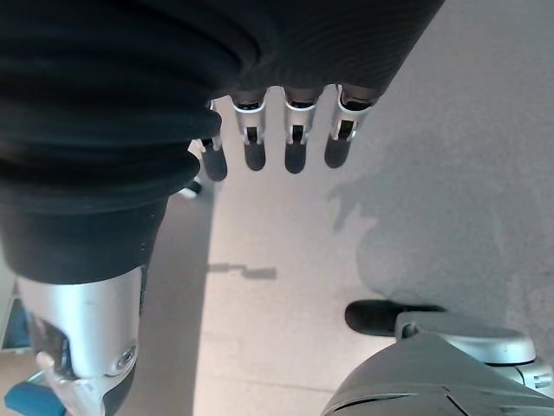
Seen from the camera, the spot at pixel (288, 352) lies at a depth of 0.618m.
Of the spot at pixel (246, 117) and the spot at pixel (337, 341), the one farther from the camera is the spot at pixel (337, 341).
The spot at pixel (207, 374) has a depth from the camera of 0.673m.
Relative to the camera, the spot at pixel (32, 312) sits at a depth of 0.082m.
As the crow flies, the spot at pixel (273, 397) to the spot at pixel (337, 341) is 0.201m.
From where the picture was taken, the spot at pixel (273, 397) is about 0.607m away.
The spot at pixel (367, 175) is at a depth of 0.643m.
